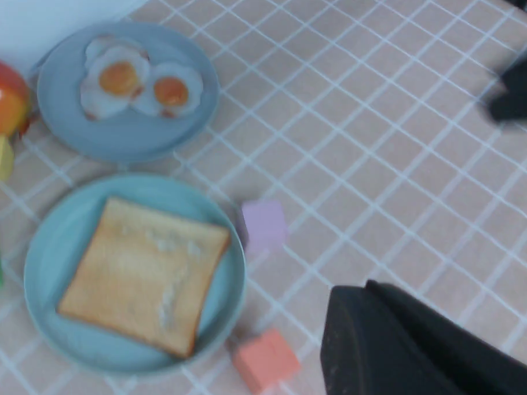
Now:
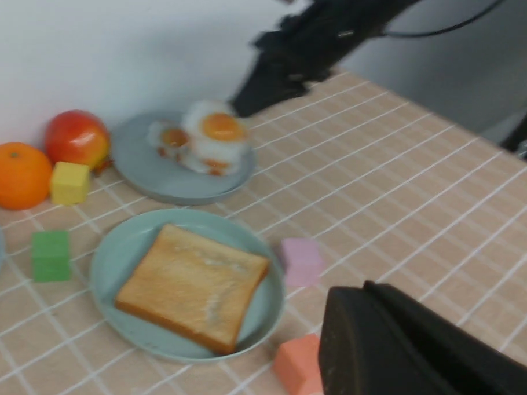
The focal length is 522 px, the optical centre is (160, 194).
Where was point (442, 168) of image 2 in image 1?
[433, 53]
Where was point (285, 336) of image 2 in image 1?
[248, 319]
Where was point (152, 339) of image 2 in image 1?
[101, 350]
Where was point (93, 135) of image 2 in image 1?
[2, 95]
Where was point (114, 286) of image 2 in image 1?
[56, 287]
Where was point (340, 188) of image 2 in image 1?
[313, 102]
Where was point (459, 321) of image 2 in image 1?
[439, 266]
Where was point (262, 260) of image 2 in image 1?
[221, 234]
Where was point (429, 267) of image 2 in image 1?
[409, 202]
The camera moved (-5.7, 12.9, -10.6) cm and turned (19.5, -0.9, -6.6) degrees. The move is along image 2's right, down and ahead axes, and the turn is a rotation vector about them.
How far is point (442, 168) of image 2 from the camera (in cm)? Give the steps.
In image 1: (433, 53)
Lens distortion: small
Corrected for the turn = (433, 53) rotated by (-19.5, 0.9, 6.6) degrees = (441, 265)
Shift in y = 265 − 168 = 97 px
Pixels from centre = 265 − 194 = 71 px
Depth = (focal length × move down − pixels from centre × move ahead) / shift = (522 × 12.9 − 71 × (-10.6)) / 97 = (6733.8 − (-752.6)) / 97 = 7486.4 / 97 = 77.2 cm
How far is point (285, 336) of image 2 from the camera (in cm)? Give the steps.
In image 1: (248, 319)
Lens distortion: small
Corrected for the turn = (248, 319) rotated by (-19.5, 0.9, 6.6) degrees = (243, 545)
Shift in y = 545 − 336 = 209 px
Pixels from centre = 545 − 194 = 351 px
Depth = (focal length × move down − pixels from centre × move ahead) / shift = (522 × 12.9 − 351 × (-10.6)) / 209 = (6733.8 − (-3720.6)) / 209 = 10454.4 / 209 = 50.0 cm
